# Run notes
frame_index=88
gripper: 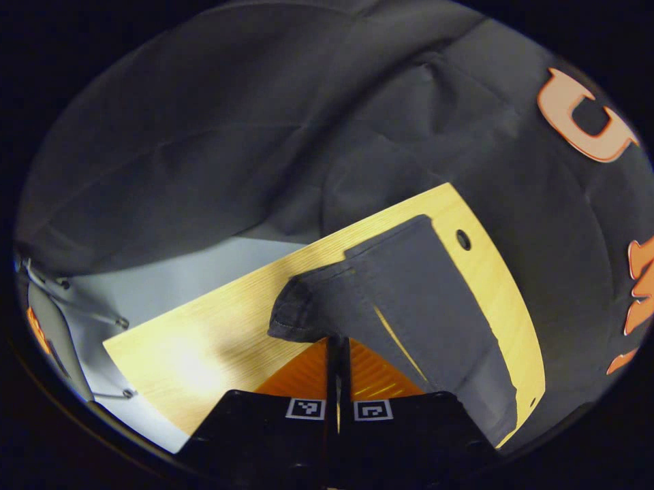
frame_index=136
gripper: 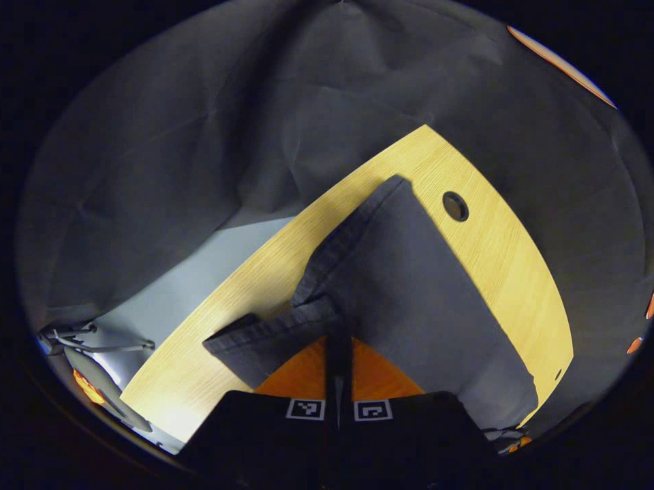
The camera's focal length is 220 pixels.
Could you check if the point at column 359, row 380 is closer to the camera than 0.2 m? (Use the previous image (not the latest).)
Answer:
yes
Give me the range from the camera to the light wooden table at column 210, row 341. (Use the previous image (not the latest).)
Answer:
Roughly 0.177 m from the viewpoint.
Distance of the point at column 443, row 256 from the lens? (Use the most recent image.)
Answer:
It's about 0.227 m away.
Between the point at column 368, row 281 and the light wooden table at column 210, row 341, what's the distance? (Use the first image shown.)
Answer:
The distance is about 0.204 m.
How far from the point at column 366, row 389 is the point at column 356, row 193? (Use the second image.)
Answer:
Somewhere around 0.211 m.
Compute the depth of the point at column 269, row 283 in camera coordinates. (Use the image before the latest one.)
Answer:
Approximately 0.227 m.
